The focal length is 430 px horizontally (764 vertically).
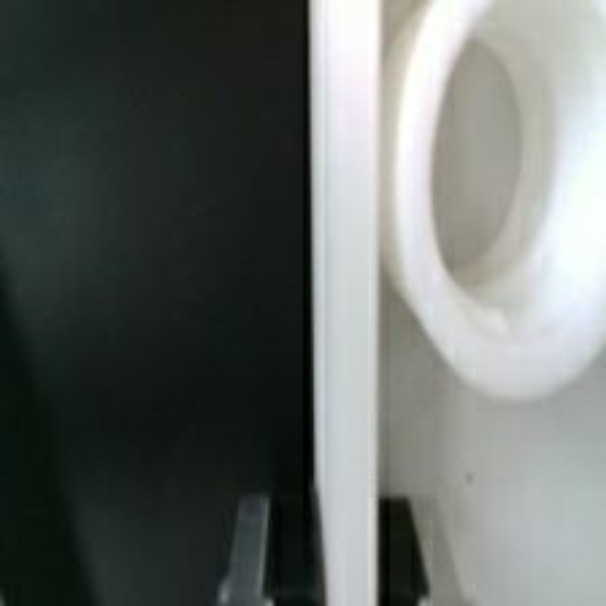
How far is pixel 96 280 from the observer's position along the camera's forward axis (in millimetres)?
97
